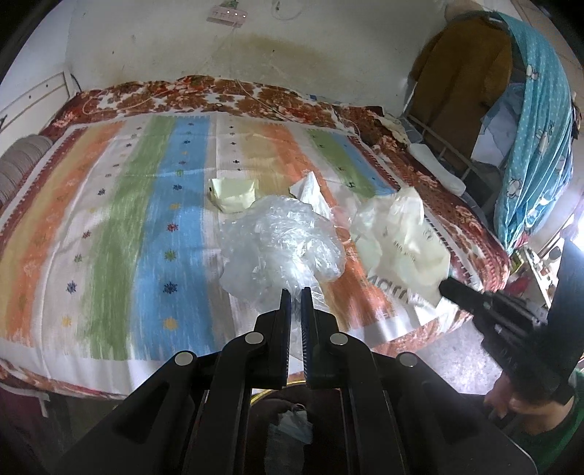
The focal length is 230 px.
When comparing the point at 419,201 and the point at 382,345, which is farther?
the point at 382,345

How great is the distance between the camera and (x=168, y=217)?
0.37 meters

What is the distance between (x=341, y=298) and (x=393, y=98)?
55.20 inches

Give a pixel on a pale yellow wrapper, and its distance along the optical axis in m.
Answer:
(231, 193), 0.395 m

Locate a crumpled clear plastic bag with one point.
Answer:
[281, 244]

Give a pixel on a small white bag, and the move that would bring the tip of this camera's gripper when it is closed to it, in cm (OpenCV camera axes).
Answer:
(310,192), offset (3.4, -14.5, 36.2)

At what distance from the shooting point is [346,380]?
0.06m

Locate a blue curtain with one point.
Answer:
(537, 139)

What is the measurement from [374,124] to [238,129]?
31.97 inches

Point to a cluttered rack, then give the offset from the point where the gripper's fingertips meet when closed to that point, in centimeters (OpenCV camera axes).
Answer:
(448, 154), offset (85.0, -52.1, 83.1)

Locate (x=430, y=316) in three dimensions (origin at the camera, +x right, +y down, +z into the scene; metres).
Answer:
(0.291, 0.162, 0.402)

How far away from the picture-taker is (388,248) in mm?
190

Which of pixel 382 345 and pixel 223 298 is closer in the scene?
pixel 223 298

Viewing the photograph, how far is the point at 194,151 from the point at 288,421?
0.73 meters

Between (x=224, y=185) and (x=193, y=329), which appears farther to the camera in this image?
(x=224, y=185)

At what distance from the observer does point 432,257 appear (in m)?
0.17

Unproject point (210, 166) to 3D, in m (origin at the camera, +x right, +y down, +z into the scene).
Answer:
(-0.210, -0.187, 0.504)

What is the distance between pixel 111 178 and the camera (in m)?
0.38

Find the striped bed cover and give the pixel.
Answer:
[120,234]

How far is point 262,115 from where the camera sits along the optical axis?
845mm

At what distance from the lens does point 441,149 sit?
3.285 feet

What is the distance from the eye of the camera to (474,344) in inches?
41.33

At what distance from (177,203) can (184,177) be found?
0.307ft
